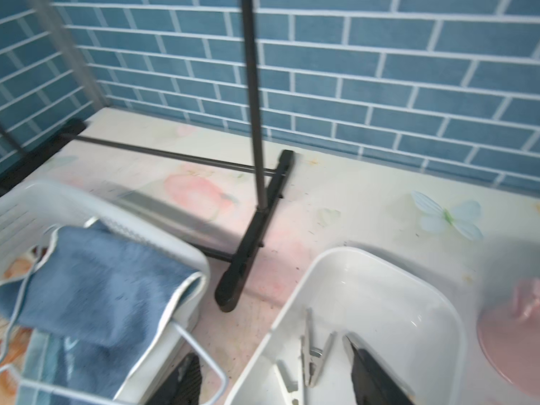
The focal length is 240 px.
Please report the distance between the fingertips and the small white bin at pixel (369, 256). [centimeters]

23.5

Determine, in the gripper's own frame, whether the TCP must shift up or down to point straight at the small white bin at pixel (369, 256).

down

